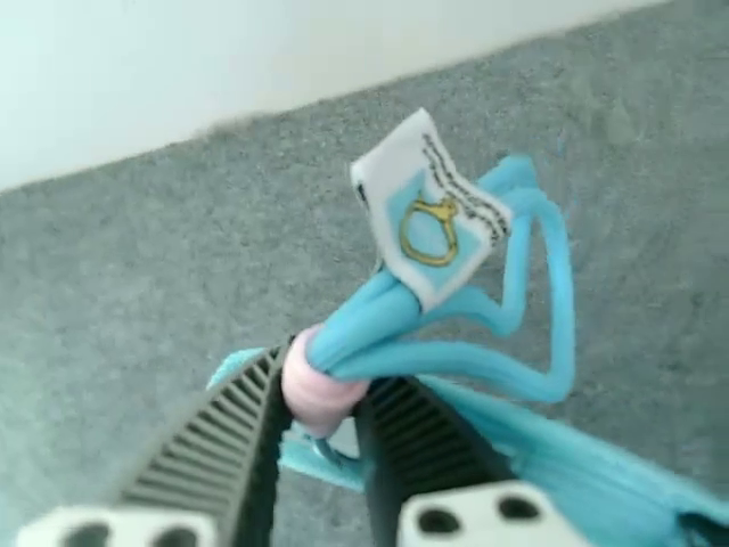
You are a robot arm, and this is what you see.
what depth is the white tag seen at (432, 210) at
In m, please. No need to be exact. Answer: 0.10 m
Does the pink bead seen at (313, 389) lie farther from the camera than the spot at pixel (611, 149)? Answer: no
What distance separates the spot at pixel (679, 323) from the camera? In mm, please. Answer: 305 mm
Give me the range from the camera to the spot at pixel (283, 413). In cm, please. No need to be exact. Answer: 11 cm
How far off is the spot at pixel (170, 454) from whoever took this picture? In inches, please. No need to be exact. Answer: 3 in
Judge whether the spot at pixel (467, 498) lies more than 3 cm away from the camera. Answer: yes
